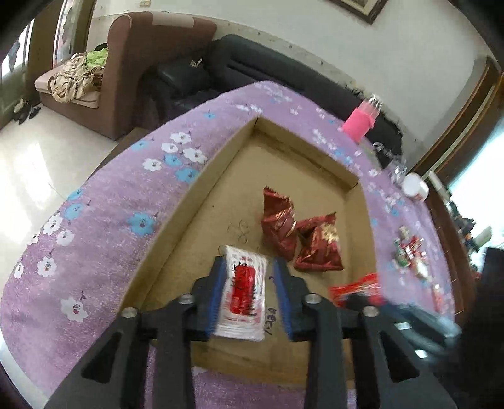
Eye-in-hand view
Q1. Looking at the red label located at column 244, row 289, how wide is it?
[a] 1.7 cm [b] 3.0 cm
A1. [a]

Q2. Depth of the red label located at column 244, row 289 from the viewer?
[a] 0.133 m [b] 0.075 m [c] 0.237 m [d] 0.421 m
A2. [a]

